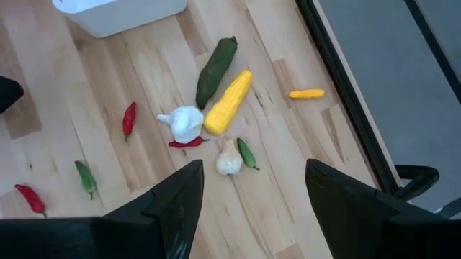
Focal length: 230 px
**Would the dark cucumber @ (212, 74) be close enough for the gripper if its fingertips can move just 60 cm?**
yes

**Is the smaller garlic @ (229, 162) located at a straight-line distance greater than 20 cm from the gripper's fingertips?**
yes

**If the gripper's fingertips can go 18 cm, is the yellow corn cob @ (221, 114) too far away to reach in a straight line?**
yes

